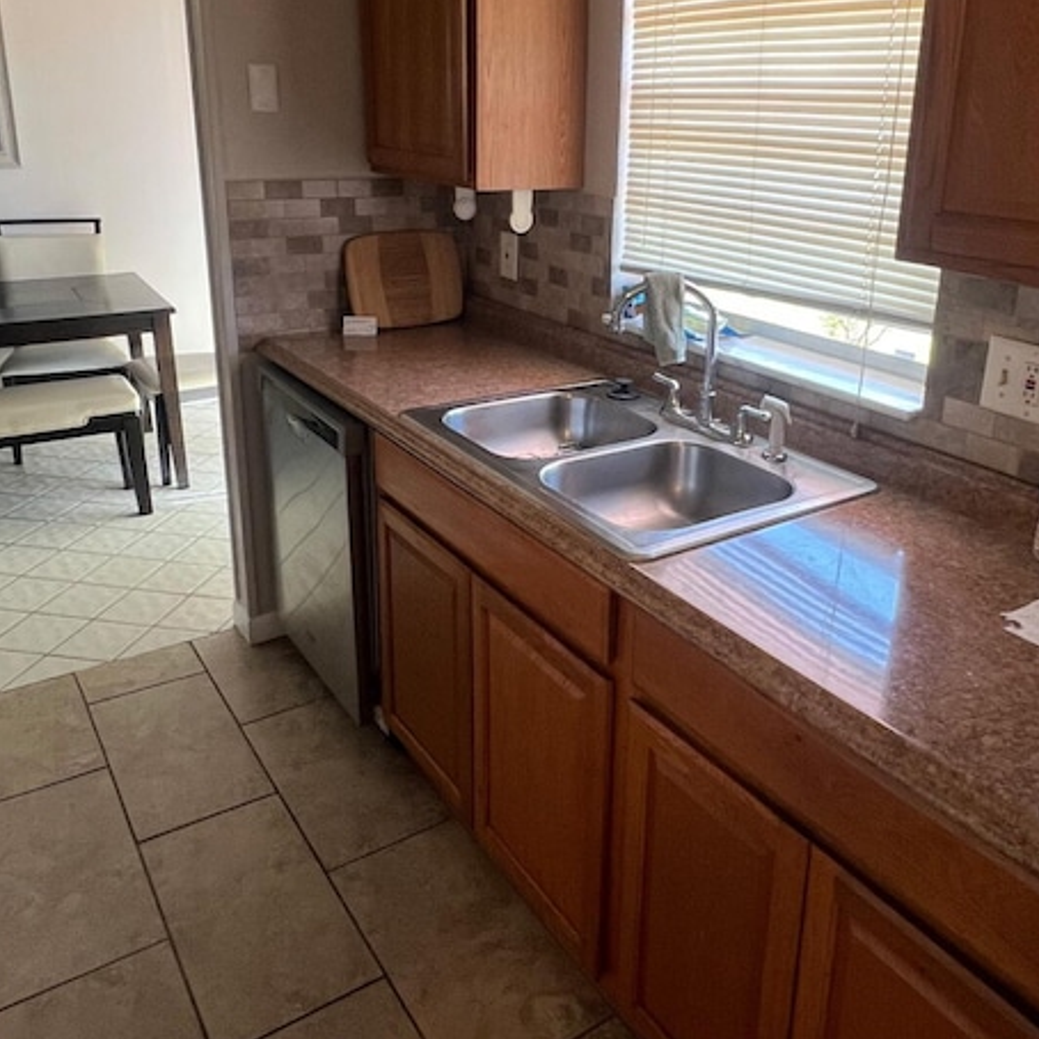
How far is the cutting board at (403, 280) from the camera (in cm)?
271.9
